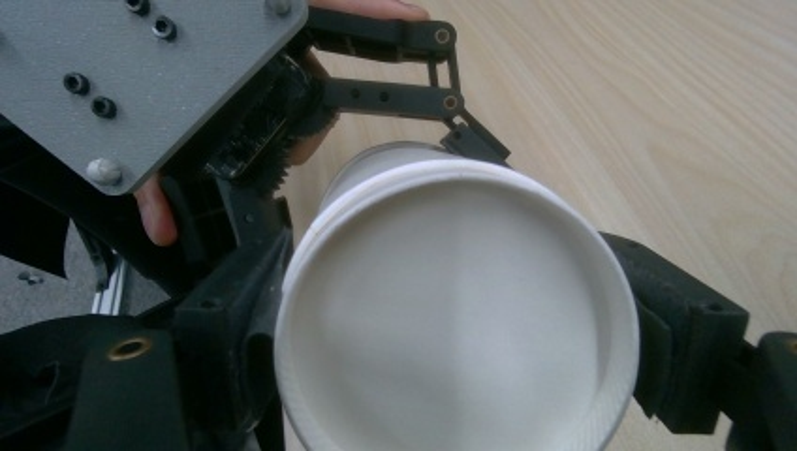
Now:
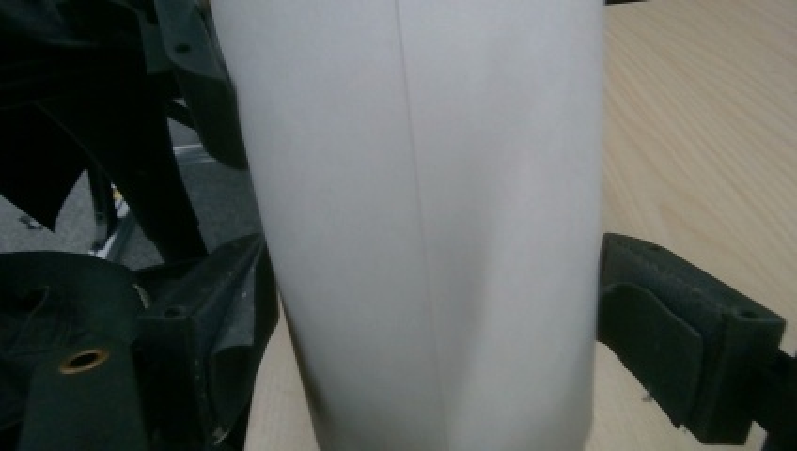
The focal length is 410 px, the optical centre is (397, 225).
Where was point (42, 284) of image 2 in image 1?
[52, 358]
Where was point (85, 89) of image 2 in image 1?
[38, 150]
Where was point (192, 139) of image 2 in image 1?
hidden
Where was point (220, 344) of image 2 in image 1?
on the gripper
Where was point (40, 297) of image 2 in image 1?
[53, 372]
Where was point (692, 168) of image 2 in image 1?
[675, 99]
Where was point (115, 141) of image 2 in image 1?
[86, 194]
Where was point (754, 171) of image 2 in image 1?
[738, 89]
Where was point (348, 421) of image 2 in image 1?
out of view
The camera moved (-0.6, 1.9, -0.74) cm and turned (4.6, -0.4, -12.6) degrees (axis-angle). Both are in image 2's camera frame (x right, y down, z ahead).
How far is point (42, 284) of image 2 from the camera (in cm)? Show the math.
Same point in image 1: (52, 358)
Lens distortion: small
Corrected for the turn = (52, 358) rotated by (-4.6, 0.4, 12.6) degrees = (25, 314)
Parallax in y = 314 - 284 = 30 px
Pixels from centre = 314 - 225 = 89 px
Depth = (focal length × move down - pixels from centre × move ahead) / parallax = (410 × 1.9 - 89 × (-0.74)) / 30 = (779 - (-65.86)) / 30 = 844.86 / 30 = 28.2 cm
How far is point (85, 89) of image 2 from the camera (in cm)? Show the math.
Same point in image 1: (38, 150)
Lens distortion: small
Corrected for the turn = (38, 150) rotated by (-4.6, 0.4, 12.6) degrees = (70, 110)
Parallax in y = 110 - 89 = 21 px
Pixels from centre = 110 - 225 = -115 px
Depth = (focal length × move down - pixels from centre × move ahead) / parallax = (410 × 1.9 - (-115) × (-0.74)) / 21 = (779 - 85.1) / 21 = 693.9 / 21 = 33.0 cm
